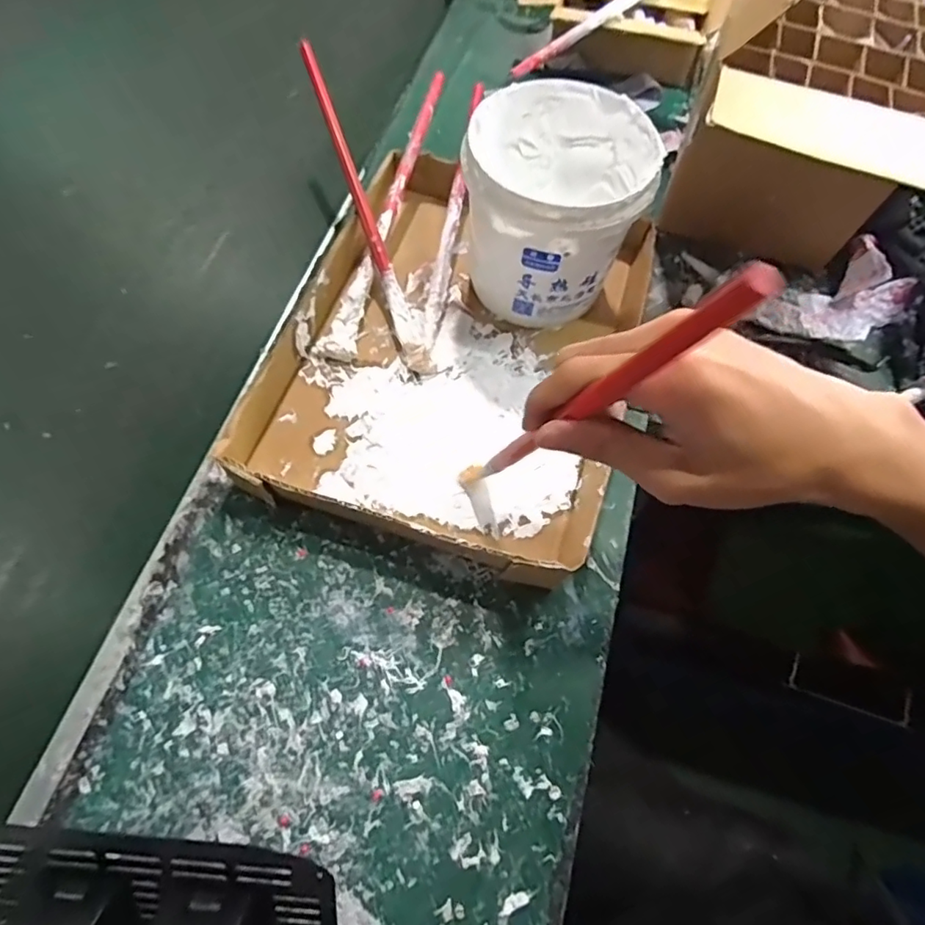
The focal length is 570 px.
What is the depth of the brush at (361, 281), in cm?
44.7
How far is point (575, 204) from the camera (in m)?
0.349
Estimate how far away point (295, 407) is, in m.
0.387
